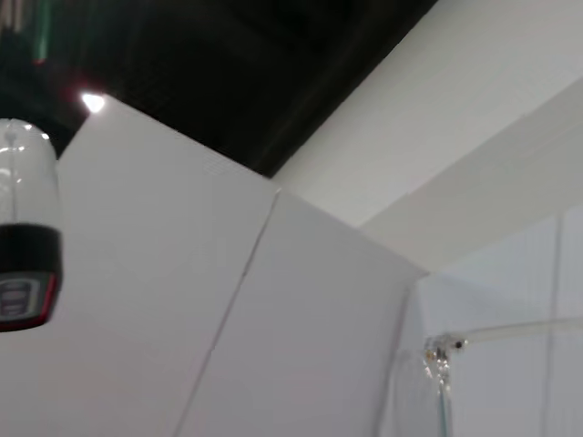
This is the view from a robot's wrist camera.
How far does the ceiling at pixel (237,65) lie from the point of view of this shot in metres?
3.22 m.
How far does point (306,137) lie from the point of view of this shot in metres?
2.97 m.
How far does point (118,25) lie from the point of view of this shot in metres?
3.16 m.
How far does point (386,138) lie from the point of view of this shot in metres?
1.90 m.
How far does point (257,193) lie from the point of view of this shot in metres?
1.11 m.
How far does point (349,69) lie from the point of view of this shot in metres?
2.72 m.
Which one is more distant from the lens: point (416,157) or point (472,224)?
Point (416,157).
